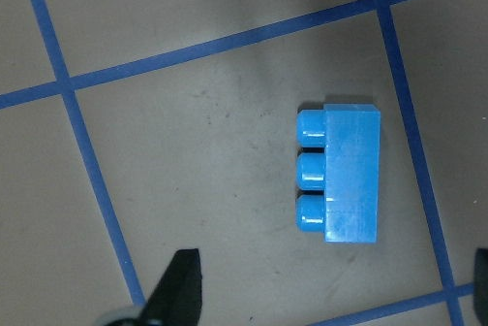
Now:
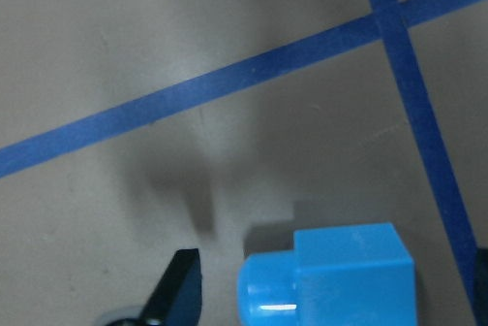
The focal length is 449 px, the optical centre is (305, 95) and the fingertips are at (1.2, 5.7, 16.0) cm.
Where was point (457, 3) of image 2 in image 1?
out of view
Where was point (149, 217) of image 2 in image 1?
[252, 91]
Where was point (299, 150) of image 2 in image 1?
[330, 63]
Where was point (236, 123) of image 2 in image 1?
[300, 46]
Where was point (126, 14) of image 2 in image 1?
out of view
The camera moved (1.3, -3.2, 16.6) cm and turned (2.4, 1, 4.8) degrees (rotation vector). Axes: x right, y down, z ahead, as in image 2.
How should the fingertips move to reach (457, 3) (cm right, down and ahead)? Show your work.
In image 1: out of view, so can't triangulate
Depth by eye ≈ 16.6 cm
Right of the camera = (x - centre x) × depth / focal length = (457 - 305) × 16.6 / 449 = 5.6 cm
Down from the camera = (y - centre y) × depth / focal length = (3 - 95) × 16.6 / 449 = -3.4 cm
From the fingertips = (right, down, depth) - fingertips = (5.6, -3.4, 16.6) - (1.2, 5.7, 16.0) = (4.4, -9.1, 0.6) cm
Between the fingers? no
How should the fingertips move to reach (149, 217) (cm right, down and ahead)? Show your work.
In image 1: (252, 91)
Lens distortion: small
With the camera's turn undone = (252, 91) rotated by (-2.4, -1, -4.8) degrees = (245, 115)
Shift in y = 115 - 217 = -102 px
Pixels from centre = 115 - 95 = 20 px
Depth = (focal length × move down - pixels from centre × move ahead) / shift = (449 × (-3.2) - 20 × 16.6) / (-102) = (-1436.8 - 332) / (-102) = -1768.8 / (-102) = 17.3 cm
Right of the camera = (x - centre x) × depth / focal length = (149 - 305) × 17.3 / 449 = -6.0 cm
Down from the camera = (y - centre y) × depth / focal length = (217 - 95) × 17.3 / 449 = 4.7 cm
From the fingertips = (right, down, depth) - fingertips = (-6.0, 4.7, 17.3) - (1.2, 5.7, 16.0) = (-7.2, -1.0, 1.3) cm
Between the fingers? no
